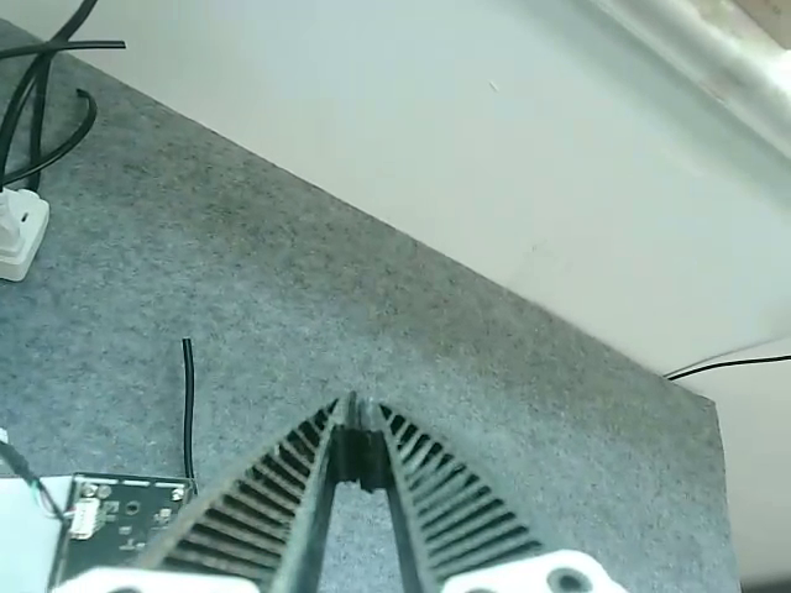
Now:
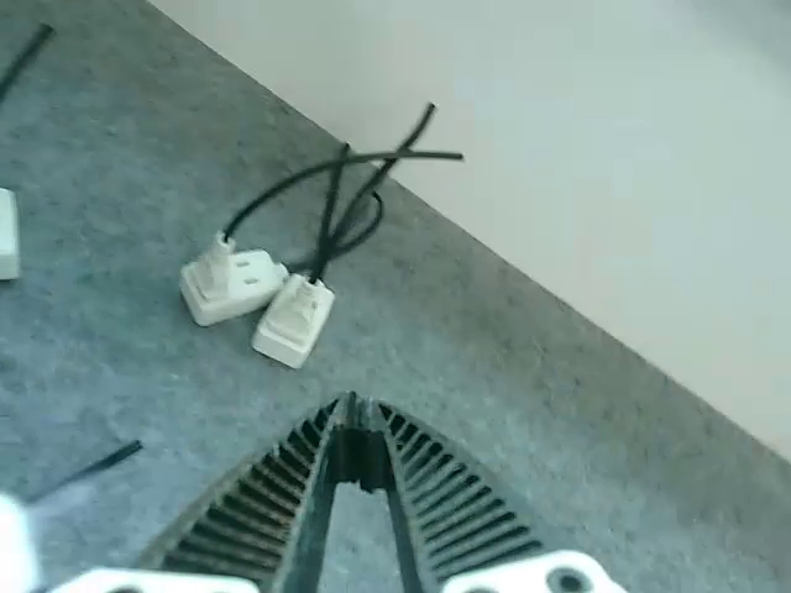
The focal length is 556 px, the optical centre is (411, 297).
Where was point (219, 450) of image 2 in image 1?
out of view
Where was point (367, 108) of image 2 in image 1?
[62, 3]
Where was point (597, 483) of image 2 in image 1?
[346, 335]
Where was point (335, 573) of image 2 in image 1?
[87, 454]
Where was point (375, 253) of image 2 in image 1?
[98, 157]
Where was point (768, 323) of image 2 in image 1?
[470, 175]
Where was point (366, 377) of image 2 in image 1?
[100, 279]
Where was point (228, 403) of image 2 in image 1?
out of view
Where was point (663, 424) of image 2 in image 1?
[408, 278]
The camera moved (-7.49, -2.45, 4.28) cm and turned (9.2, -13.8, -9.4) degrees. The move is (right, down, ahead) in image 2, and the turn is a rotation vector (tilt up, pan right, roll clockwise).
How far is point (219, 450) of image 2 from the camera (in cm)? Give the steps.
In image 1: out of view, so can't triangulate
Depth ≈ 27.4 cm
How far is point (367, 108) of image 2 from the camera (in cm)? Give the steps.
In image 1: (62, 3)
Lens distortion: small
With the camera's turn undone = (62, 3) rotated by (-9.2, 13.8, 9.4) degrees = (279, 97)
Parallax in x = 279 - 367 = -88 px
Pixels from centre = 279 - 411 = -132 px
Depth = (focal length * move right - pixels from centre * move ahead) / parallax = (556 * (-7.49) - (-132) * 4.28) / (-88) = (-4164.44 - (-564.96)) / (-88) = -3599.48 / (-88) = 40.9 cm
